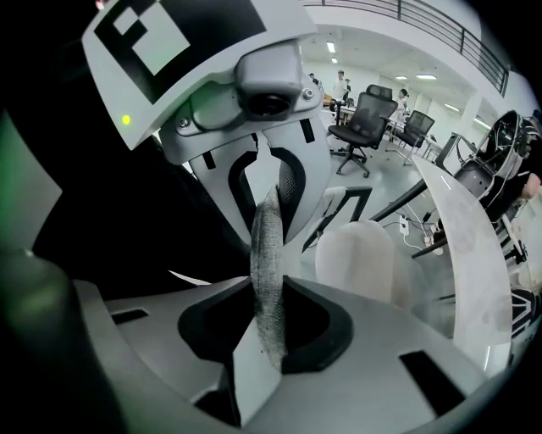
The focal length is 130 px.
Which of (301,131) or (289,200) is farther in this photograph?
(289,200)

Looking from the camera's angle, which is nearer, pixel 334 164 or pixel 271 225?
pixel 271 225

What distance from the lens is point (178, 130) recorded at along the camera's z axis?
80mm

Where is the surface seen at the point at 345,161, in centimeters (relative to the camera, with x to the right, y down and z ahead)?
(90.8, -66.6, 138.3)

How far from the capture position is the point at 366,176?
1.350 meters

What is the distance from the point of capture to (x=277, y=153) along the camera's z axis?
106mm

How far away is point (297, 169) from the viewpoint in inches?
4.37

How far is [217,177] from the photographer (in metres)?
0.106

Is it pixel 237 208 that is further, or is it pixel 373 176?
pixel 373 176

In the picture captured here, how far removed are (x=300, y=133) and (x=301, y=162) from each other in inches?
0.97

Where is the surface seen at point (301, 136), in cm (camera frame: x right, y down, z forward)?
(2.6, -6.7, 9.7)

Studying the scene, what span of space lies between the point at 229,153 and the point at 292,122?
0.059 m

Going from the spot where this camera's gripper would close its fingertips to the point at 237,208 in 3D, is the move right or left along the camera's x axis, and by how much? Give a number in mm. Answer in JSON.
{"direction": "left", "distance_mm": 25}

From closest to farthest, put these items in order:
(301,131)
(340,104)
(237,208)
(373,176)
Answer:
(301,131), (237,208), (340,104), (373,176)

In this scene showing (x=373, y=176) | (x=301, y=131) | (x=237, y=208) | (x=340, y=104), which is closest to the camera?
(x=301, y=131)

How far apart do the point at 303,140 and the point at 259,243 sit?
0.094m

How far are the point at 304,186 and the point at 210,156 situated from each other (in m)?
0.089

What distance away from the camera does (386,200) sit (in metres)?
1.143

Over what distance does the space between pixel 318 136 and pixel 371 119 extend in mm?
1889

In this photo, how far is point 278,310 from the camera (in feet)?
0.220

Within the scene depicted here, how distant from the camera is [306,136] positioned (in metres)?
0.097

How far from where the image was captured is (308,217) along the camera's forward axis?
127 mm

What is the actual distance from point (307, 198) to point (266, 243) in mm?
58

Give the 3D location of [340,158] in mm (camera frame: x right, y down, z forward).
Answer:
(999, -827, 1622)

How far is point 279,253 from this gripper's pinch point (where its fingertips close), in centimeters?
2.8

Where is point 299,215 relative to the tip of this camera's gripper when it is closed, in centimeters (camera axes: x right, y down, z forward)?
(3.5, -5.3, 2.0)
